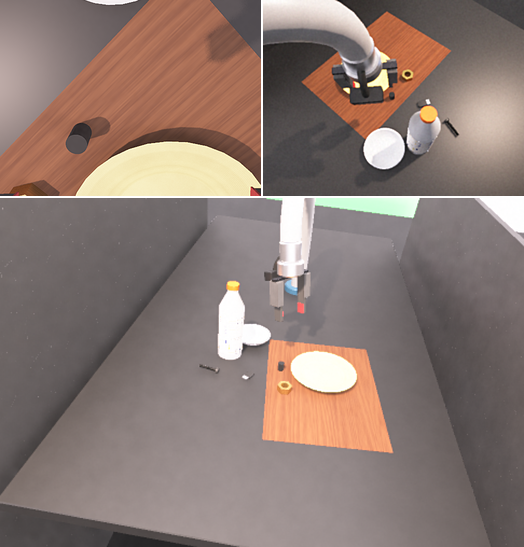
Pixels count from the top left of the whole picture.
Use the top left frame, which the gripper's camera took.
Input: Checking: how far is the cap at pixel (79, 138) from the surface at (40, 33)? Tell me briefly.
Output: Estimated: 3.4 inches.
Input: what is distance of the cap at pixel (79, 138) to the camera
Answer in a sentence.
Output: It's about 8.2 inches away.
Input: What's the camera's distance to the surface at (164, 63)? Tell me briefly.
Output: Roughly 8.4 inches.
